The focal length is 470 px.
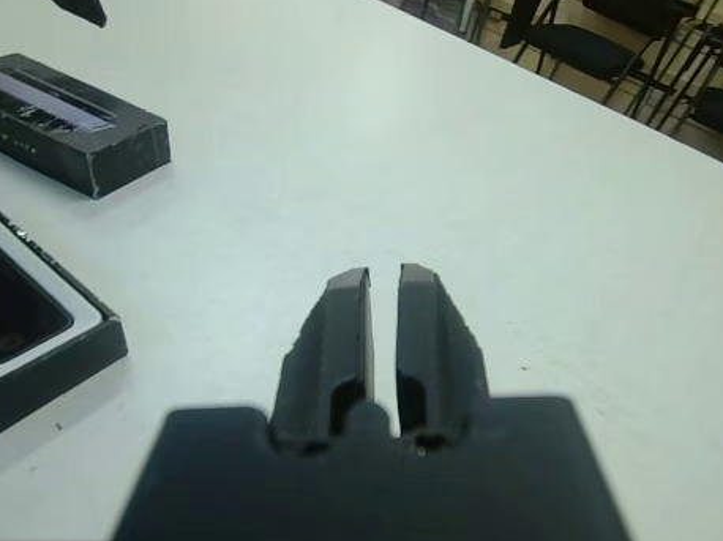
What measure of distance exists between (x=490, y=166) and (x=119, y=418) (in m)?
0.299

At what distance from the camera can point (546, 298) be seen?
0.257 meters

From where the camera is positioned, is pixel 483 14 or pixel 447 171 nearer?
pixel 447 171

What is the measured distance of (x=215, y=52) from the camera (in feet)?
1.353

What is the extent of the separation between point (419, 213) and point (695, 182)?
0.301 metres

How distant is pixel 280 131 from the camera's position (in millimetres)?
336

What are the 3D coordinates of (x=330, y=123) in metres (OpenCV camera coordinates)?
(-0.023, -0.110, 0.360)

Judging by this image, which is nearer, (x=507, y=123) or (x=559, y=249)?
(x=559, y=249)

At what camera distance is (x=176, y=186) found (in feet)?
0.873

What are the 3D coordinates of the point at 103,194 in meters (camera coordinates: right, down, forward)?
(-0.131, -0.038, 0.246)

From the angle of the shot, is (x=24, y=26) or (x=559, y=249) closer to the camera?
(x=559, y=249)

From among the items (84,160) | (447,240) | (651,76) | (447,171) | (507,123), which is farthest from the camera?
(651,76)

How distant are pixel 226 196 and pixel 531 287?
0.179 m

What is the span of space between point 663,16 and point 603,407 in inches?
96.54

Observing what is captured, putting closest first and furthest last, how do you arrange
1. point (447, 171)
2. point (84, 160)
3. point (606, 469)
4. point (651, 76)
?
point (606, 469) < point (84, 160) < point (447, 171) < point (651, 76)

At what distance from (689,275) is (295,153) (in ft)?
0.900

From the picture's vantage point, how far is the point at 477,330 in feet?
0.750

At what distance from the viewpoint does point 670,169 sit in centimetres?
42.7

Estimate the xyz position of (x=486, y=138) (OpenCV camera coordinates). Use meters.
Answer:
(0.105, -0.111, 0.395)

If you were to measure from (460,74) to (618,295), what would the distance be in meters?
0.316

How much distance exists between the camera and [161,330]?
0.637 feet

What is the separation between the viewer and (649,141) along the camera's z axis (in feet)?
1.541

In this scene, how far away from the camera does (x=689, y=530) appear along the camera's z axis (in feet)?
0.556
